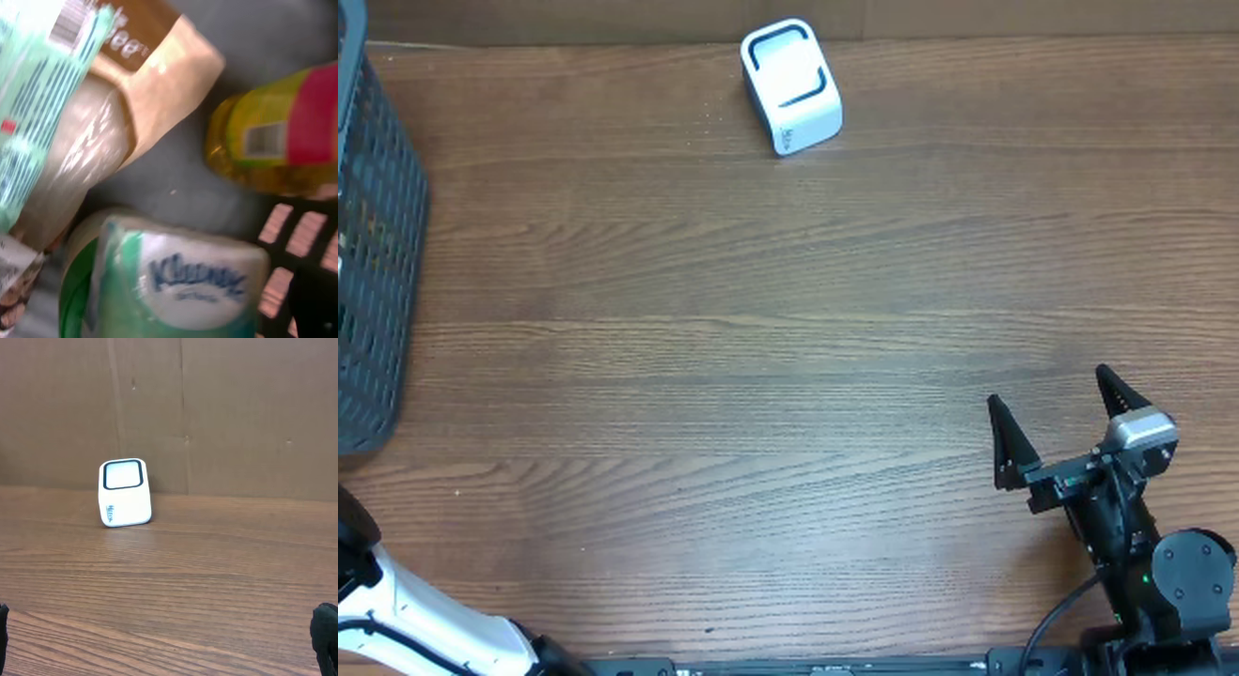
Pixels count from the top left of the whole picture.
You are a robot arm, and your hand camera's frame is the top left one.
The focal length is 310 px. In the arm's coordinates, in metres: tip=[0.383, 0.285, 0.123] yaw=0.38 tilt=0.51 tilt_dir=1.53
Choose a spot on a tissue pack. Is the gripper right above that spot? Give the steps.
Tissue pack: pixel (174, 276)
Spot straight below the gripper: (133, 277)
Gap right in the picture ~ 0.008 m
Gap up in the picture ~ 0.006 m
Picture right, in the arm's axes = (cos(yaw), sin(yaw)) = (cos(0.38), sin(0.38)) = (0.929, 0.371)
Picture up, in the arm's axes = (-sin(yaw), cos(yaw)) = (-0.371, 0.929)
Move = gap right * picture right + gap up * picture up = 0.008 * (0.929, 0.371) + 0.006 * (-0.371, 0.929) = (0.005, 0.009) m
New position = tip + move = (0.383, 0.285) + (0.005, 0.009) = (0.388, 0.294) m
Length of the move = sqrt(0.005**2 + 0.009**2) = 0.010 m
Lined up (within 0.02 m)? 0.010 < 0.02, so yes
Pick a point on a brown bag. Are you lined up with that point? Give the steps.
Brown bag: pixel (159, 70)
Spot straight below the gripper: (133, 277)
Gap right in the picture ~ 0.030 m
Gap up in the picture ~ 0.092 m
Picture right, in the arm's axes = (cos(yaw), sin(yaw)) = (cos(0.38), sin(0.38)) = (0.929, 0.371)
Picture up, in the arm's axes = (-sin(yaw), cos(yaw)) = (-0.371, 0.929)
Move = gap right * picture right + gap up * picture up = 0.030 * (0.929, 0.371) + 0.092 * (-0.371, 0.929) = (-0.006, 0.097) m
New position = tip + move = (0.383, 0.285) + (-0.006, 0.097) = (0.377, 0.382) m
Length of the move = sqrt((-0.006)**2 + 0.097**2) = 0.097 m
Lined up (within 0.02 m)? 0.097 >= 0.02, so no
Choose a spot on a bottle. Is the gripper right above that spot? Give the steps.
Bottle: pixel (324, 112)
Spot straight below the gripper: (133, 277)
Gap right in the picture ~ 0.073 m
Gap up in the picture ~ 0.056 m
Picture right, in the arm's axes = (cos(yaw), sin(yaw)) = (cos(0.38), sin(0.38)) = (0.929, 0.371)
Picture up, in the arm's axes = (-sin(yaw), cos(yaw)) = (-0.371, 0.929)
Move = gap right * picture right + gap up * picture up = 0.073 * (0.929, 0.371) + 0.056 * (-0.371, 0.929) = (0.047, 0.079) m
New position = tip + move = (0.383, 0.285) + (0.047, 0.079) = (0.430, 0.364) m
Length of the move = sqrt(0.047**2 + 0.079**2) = 0.092 m
Lined up (within 0.02 m)? 0.092 >= 0.02, so no
